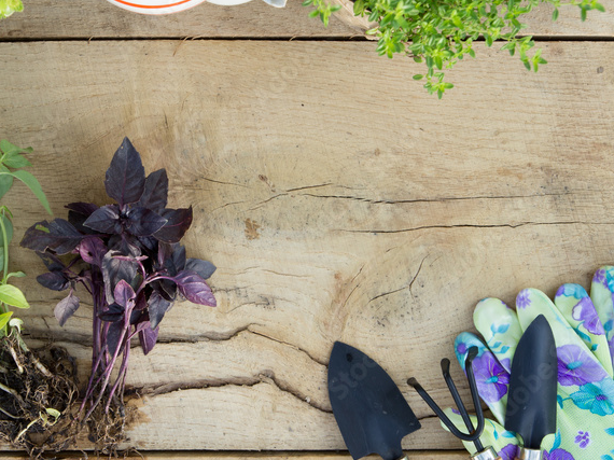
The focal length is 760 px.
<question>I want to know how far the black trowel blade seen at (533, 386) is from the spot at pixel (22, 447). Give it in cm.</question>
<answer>35.1 cm</answer>
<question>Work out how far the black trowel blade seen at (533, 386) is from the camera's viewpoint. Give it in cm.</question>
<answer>51.1 cm</answer>
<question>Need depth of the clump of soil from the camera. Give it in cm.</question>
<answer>49.4 cm</answer>
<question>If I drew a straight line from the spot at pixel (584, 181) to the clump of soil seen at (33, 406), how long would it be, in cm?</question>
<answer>40.1 cm</answer>
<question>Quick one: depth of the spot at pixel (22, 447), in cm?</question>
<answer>51.9 cm</answer>
